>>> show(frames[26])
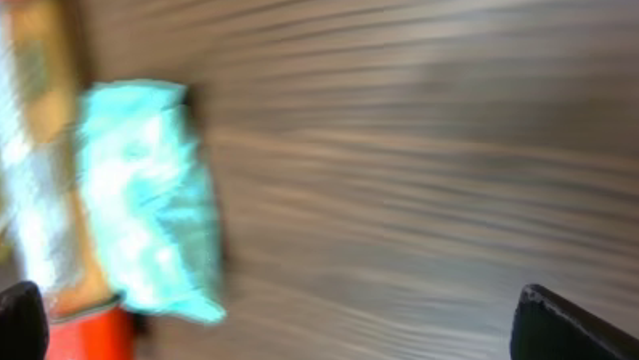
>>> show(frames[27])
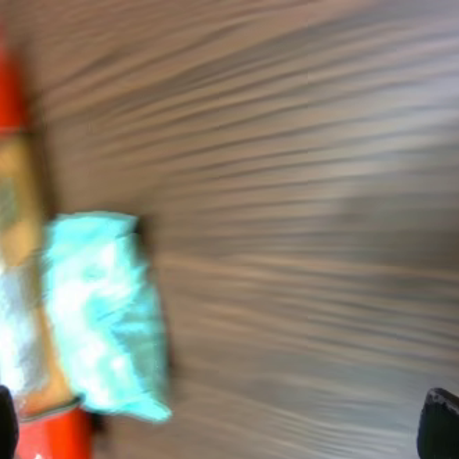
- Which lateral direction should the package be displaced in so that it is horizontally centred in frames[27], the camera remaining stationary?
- right
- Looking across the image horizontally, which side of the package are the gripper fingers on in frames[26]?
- right
